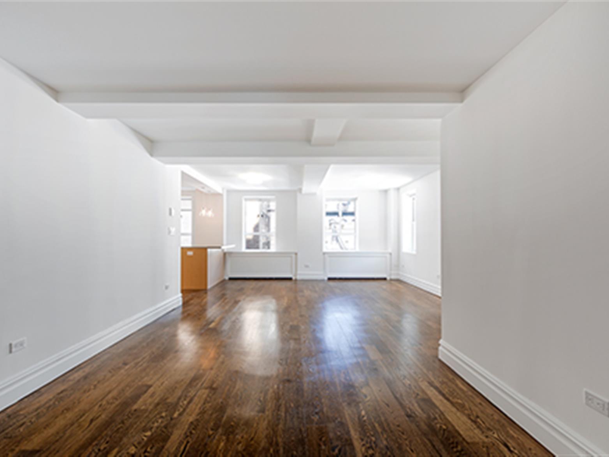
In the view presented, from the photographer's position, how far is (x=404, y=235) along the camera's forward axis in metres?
8.58

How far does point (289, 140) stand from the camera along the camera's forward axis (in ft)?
14.0

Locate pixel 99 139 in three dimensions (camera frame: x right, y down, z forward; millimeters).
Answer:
(-2053, -894, 3275)

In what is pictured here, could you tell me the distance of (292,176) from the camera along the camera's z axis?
722 centimetres

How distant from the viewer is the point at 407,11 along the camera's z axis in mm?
1708

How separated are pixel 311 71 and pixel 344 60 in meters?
0.26

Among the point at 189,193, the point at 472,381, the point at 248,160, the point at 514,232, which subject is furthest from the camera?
the point at 189,193

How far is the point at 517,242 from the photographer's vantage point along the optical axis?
2.03 m

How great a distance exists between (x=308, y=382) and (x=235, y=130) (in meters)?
2.84

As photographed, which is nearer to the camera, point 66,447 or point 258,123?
point 66,447

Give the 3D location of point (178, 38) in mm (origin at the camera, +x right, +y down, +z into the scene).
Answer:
(-742, -1123, 1931)

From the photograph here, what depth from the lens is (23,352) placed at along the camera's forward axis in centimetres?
233

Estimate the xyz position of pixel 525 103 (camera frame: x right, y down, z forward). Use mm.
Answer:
(1329, -751, 1964)

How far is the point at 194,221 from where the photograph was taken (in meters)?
9.30

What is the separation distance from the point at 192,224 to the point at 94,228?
20.6 ft

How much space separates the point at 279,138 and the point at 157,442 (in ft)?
11.2

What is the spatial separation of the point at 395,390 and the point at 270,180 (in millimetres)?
5927

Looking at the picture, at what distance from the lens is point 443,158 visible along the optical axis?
305cm

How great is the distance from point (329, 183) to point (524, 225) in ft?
20.1

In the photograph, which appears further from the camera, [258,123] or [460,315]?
[258,123]

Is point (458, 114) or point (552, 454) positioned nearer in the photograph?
point (552, 454)

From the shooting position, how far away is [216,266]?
8.02 meters

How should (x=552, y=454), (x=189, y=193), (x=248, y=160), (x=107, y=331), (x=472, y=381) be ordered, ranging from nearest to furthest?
1. (x=552, y=454)
2. (x=472, y=381)
3. (x=107, y=331)
4. (x=248, y=160)
5. (x=189, y=193)
